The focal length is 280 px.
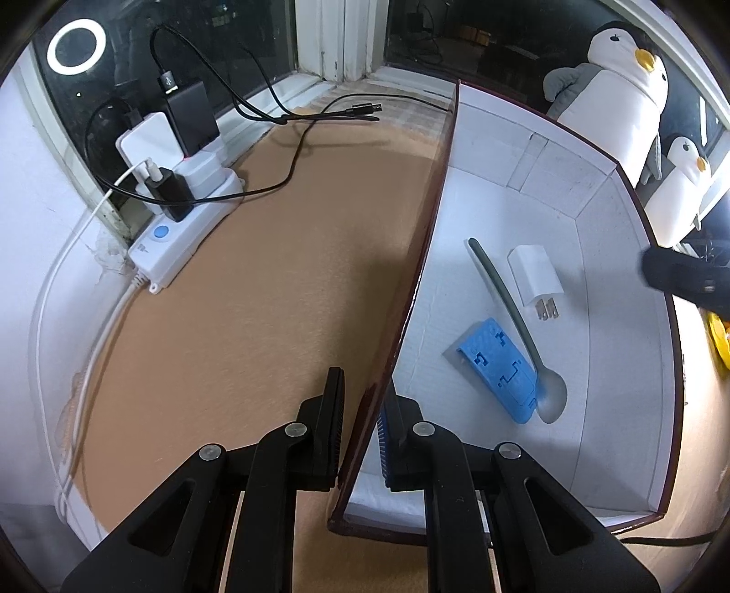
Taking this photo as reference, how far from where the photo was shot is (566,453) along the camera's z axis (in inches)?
5.92

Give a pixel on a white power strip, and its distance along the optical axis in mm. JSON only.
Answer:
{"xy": [183, 228], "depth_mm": 192}

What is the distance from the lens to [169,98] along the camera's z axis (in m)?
0.137

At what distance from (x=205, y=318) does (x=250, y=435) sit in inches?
3.64

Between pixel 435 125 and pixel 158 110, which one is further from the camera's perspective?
pixel 435 125

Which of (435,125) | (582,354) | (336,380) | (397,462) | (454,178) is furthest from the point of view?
(435,125)

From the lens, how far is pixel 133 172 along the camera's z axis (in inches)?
6.10

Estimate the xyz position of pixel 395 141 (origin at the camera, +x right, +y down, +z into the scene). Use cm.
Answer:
(4.3, -19.0, 28.8)

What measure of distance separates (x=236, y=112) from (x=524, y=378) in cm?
42.1

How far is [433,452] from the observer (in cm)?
6.8

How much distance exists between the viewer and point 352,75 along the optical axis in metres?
0.365

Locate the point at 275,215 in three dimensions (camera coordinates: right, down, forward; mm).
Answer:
(-73, -76, 231)

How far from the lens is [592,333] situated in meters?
0.190

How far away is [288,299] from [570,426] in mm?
243

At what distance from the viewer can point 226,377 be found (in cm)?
17.2

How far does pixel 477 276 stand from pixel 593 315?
0.130 m

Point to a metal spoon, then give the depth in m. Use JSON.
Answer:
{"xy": [516, 319], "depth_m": 0.194}

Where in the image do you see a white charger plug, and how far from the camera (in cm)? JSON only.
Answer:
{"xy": [534, 276], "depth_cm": 19.0}

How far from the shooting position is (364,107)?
0.634 ft

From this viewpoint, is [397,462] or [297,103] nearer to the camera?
[397,462]
